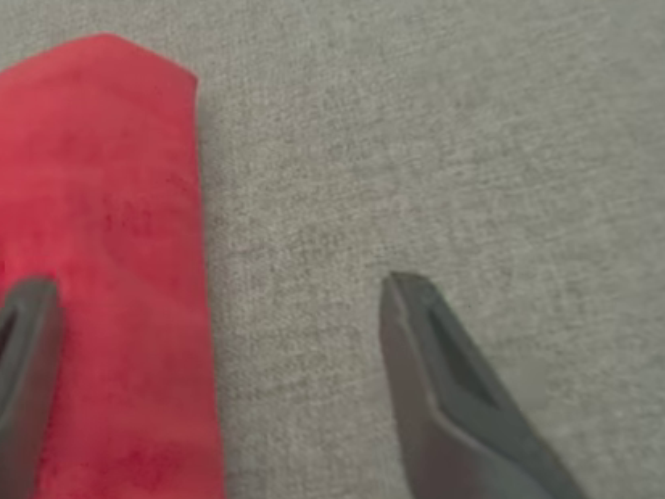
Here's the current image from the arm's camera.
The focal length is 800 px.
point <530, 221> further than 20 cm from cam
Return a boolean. False
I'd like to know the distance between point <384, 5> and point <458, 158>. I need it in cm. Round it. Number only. 5
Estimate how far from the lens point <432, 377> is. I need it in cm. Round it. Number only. 9
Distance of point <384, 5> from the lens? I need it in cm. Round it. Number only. 18
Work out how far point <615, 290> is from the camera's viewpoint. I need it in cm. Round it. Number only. 12
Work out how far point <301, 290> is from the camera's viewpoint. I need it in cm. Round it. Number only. 13
